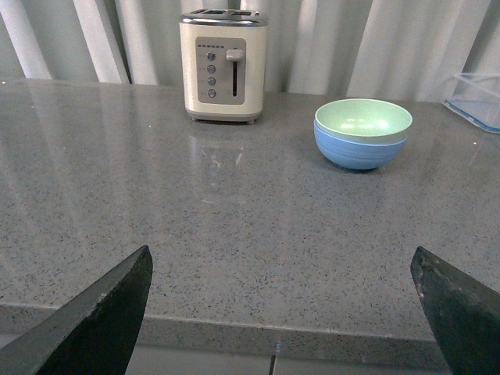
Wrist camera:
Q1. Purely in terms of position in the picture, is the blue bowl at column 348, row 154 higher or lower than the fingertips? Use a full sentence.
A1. The blue bowl at column 348, row 154 is higher in the picture.

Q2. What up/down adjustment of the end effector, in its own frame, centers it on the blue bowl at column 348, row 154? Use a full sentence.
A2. For the arm to point straight at the blue bowl at column 348, row 154, its up/down shift in the tool frame is 9.8 cm down.

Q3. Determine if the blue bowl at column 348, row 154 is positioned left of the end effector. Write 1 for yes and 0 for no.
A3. 0

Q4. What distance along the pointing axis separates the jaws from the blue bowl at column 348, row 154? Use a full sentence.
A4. Along the gripper's pointing direction, the blue bowl at column 348, row 154 lies ahead of the fingertips by 31.5 cm.

